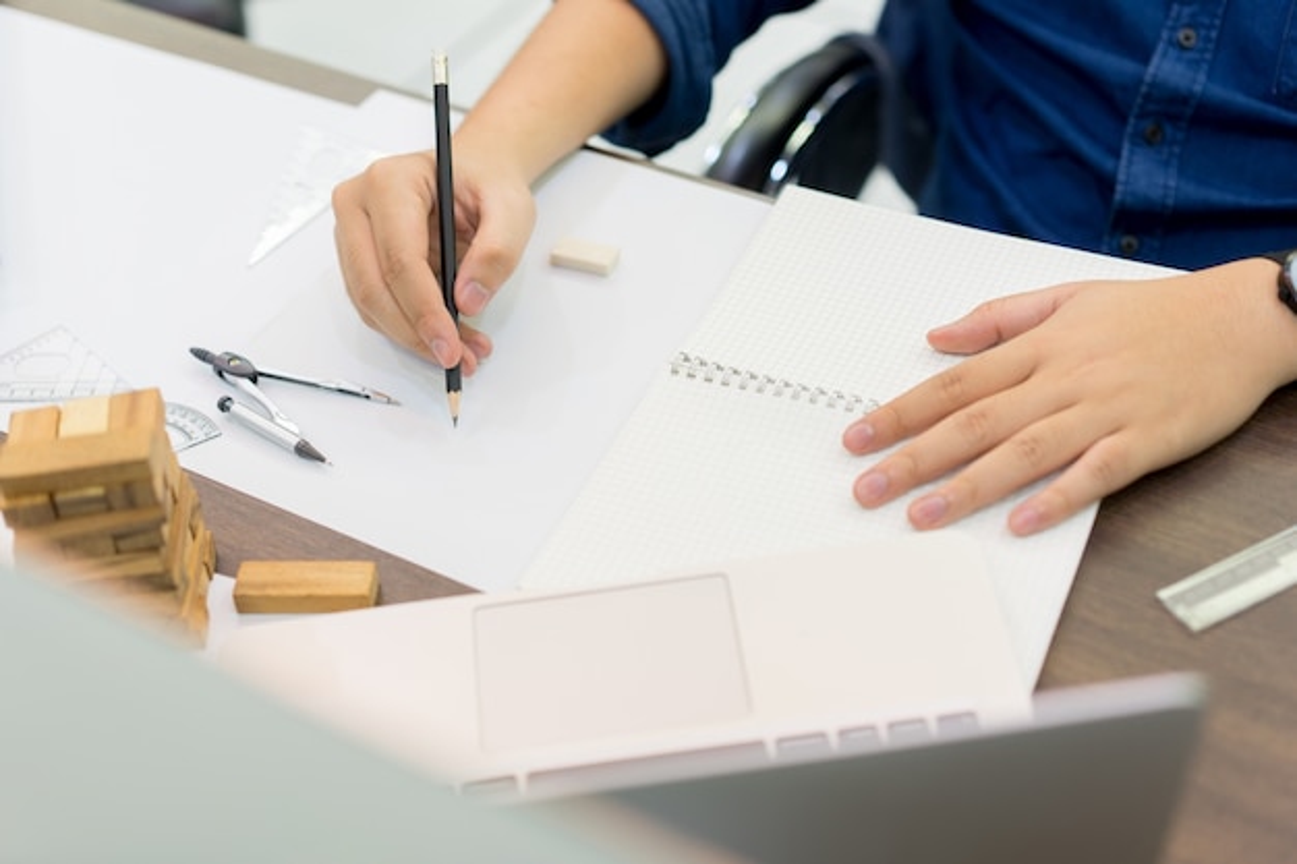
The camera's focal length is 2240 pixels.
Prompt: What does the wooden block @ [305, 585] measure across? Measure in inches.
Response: 0.8

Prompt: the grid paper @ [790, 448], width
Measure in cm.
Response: 22.5

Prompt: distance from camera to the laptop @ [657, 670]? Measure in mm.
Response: 869

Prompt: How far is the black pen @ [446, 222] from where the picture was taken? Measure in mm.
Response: 1034

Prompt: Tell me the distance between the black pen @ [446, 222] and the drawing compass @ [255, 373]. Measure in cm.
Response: 11.3

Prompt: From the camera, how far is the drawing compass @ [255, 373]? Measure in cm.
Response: 103.8

